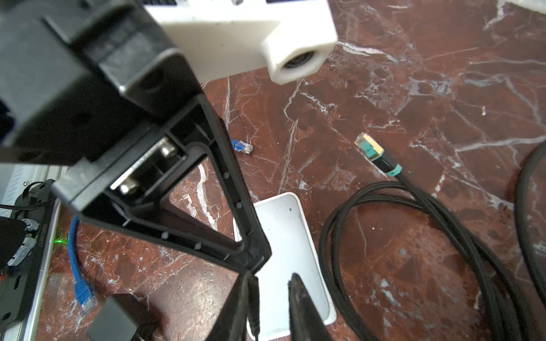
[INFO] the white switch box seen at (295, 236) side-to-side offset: 3 cm to the right
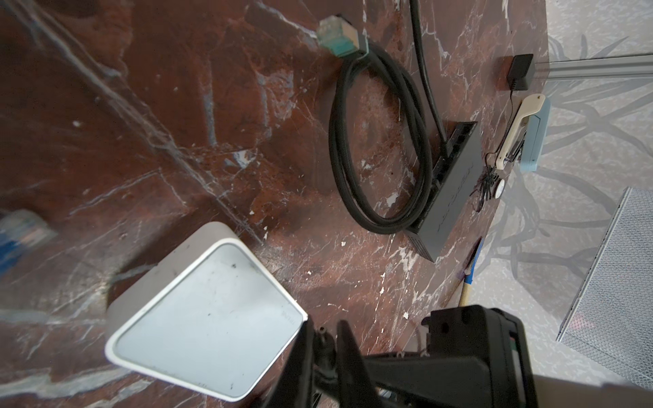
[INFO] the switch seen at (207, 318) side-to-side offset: 6 cm to the left
